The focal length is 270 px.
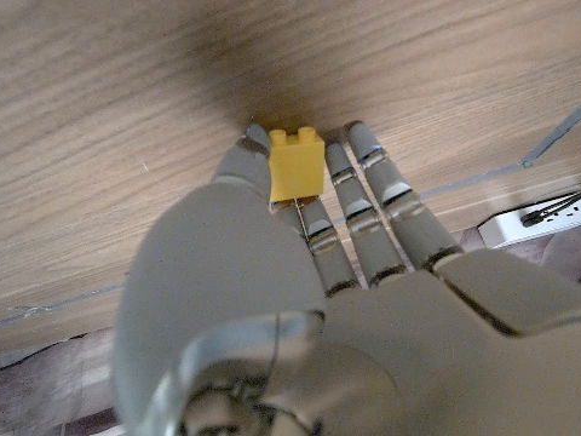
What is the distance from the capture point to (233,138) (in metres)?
0.15

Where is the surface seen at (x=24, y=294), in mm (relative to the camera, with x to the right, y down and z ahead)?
(-294, 79, 306)

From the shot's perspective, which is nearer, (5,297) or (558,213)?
(5,297)

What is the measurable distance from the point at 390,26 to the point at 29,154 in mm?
169

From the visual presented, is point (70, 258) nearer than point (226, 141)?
No

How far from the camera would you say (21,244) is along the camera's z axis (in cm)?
20.4

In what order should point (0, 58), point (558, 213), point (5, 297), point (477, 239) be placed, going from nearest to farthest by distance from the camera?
point (0, 58)
point (5, 297)
point (558, 213)
point (477, 239)

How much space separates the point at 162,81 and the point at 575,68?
0.741ft

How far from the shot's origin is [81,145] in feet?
0.43

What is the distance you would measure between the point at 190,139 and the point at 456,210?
37.4cm

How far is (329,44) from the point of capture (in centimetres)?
11.1

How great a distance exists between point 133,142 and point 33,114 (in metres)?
0.04

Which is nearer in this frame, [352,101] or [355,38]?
[355,38]

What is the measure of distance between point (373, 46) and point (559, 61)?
0.12m

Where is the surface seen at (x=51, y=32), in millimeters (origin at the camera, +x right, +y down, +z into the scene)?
(-75, -54, 88)

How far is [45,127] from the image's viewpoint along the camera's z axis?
0.12 metres

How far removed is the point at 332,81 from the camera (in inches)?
5.05

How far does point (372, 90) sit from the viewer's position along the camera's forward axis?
0.14 m

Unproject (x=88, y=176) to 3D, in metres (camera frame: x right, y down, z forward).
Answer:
(-0.111, -0.021, 0.152)

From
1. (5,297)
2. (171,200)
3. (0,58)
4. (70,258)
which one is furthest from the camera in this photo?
(5,297)

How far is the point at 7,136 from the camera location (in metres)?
0.12

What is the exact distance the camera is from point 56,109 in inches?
4.43

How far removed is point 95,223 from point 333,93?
18.5cm
